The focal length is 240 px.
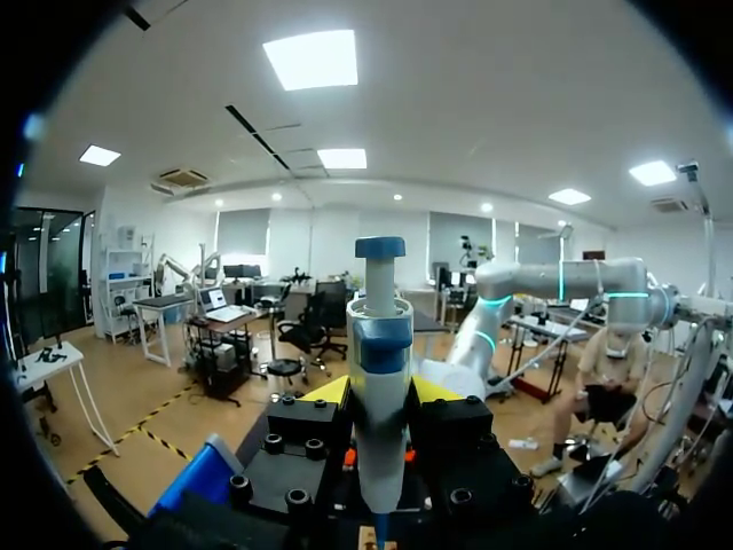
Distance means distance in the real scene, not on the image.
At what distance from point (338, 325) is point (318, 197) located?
8.965 ft

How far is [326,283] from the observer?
3425mm

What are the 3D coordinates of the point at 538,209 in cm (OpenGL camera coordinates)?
(312.8, 151.6, -383.5)

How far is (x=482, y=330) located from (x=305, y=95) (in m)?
2.097

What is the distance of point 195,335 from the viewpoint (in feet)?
8.615

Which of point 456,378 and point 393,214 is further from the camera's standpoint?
point 393,214

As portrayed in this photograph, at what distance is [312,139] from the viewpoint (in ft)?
7.506

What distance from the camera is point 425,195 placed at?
411.7 centimetres

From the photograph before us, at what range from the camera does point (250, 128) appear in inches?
73.12

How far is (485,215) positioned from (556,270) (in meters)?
5.398

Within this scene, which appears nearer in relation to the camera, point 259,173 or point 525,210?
point 259,173

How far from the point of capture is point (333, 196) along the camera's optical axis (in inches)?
174.01

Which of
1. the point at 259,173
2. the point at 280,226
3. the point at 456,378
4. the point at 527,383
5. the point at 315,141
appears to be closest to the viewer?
the point at 456,378

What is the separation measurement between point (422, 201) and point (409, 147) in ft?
6.761

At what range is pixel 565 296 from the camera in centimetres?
48.0

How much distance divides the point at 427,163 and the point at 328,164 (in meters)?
1.343

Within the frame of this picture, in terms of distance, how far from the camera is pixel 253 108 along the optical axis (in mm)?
1514

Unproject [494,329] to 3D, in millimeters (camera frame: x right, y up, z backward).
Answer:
(278, -103, -534)

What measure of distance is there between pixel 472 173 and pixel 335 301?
8.837ft

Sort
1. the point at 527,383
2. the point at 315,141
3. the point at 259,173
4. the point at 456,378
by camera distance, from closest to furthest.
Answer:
the point at 456,378
the point at 527,383
the point at 315,141
the point at 259,173

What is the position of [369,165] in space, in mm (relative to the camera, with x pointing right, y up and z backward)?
(-130, 1701, -3120)

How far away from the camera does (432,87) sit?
1363 mm

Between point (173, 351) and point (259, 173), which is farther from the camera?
point (259, 173)
